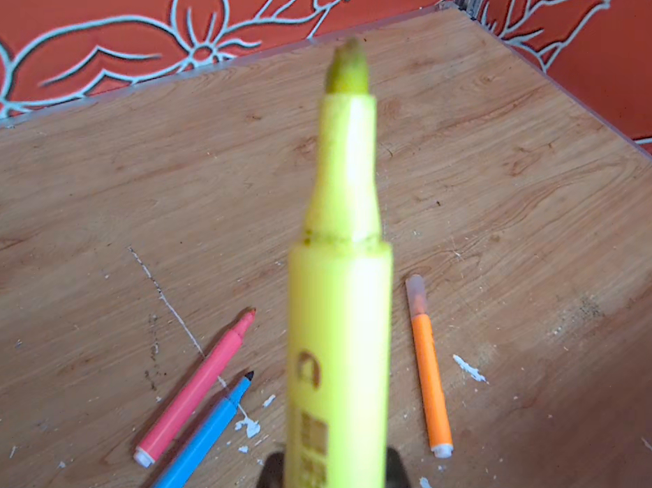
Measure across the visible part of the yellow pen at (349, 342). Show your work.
True span ≈ 1.5 cm
Endpoints: (287, 341), (390, 343)
Span in pixels = √((390 - 287)² + (343 - 341)²) = 103 px
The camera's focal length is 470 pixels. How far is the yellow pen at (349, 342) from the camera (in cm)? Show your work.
Depth = focal length × true span / span in pixels = 470 × 1.5 / 103 = 6.8 cm
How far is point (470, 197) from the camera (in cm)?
49.0
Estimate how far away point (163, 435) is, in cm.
30.6
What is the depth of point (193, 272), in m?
0.396
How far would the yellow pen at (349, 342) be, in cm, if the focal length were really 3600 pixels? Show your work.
Depth = focal length × true span / span in pixels = 3600 × 1.5 / 103 = 52.4 cm
